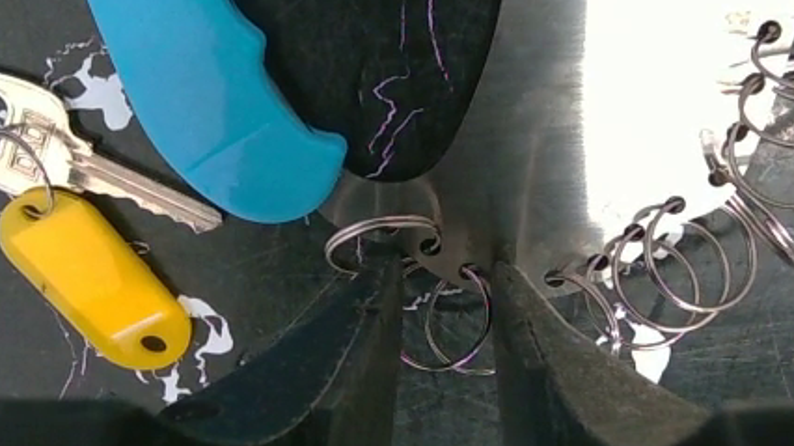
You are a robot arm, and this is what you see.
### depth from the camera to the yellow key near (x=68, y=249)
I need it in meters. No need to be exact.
0.15

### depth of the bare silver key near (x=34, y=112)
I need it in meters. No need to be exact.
0.14

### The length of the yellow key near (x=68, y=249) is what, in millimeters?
49

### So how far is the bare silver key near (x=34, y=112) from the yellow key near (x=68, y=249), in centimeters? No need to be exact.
3

